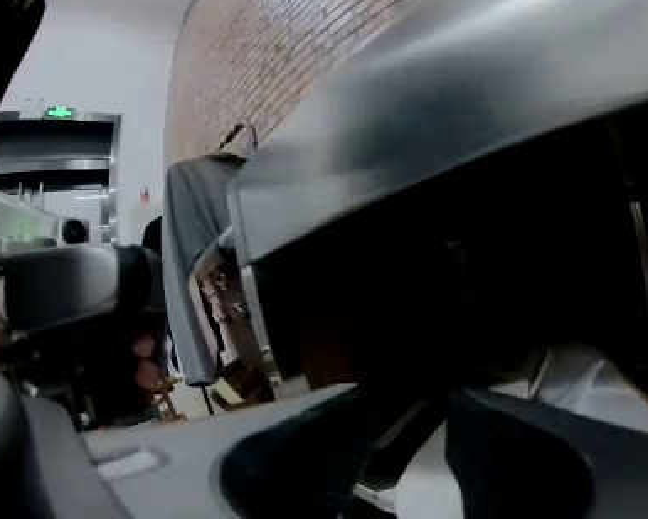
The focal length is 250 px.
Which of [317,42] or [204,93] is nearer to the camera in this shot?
[317,42]

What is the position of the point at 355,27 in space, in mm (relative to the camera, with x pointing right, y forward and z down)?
(48, 685, -766)

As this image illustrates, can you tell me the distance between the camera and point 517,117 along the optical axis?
0.193 ft

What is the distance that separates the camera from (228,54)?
146.1 cm

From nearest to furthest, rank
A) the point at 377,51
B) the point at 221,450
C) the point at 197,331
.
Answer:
the point at 221,450 → the point at 377,51 → the point at 197,331

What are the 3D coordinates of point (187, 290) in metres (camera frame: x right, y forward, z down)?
(-0.299, 0.560, 0.065)

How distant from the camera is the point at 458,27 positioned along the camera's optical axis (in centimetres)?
6.7

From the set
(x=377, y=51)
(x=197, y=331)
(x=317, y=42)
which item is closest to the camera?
(x=377, y=51)

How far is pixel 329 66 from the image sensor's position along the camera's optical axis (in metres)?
0.784

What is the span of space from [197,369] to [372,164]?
565 millimetres

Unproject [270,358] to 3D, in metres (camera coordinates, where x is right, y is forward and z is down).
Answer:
(-0.050, 0.222, 0.084)

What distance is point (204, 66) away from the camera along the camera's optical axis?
1816mm

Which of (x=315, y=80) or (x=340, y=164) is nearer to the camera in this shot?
(x=340, y=164)

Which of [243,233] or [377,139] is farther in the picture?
[243,233]

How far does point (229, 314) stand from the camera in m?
0.375

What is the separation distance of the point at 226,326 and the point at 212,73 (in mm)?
1992

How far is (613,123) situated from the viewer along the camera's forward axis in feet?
0.133

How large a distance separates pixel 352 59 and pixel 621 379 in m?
0.344

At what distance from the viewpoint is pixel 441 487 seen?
157 millimetres

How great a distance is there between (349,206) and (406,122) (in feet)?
0.155

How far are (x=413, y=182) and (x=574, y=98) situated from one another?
6.5cm

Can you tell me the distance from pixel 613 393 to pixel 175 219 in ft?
2.635

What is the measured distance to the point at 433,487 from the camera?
16.2 cm
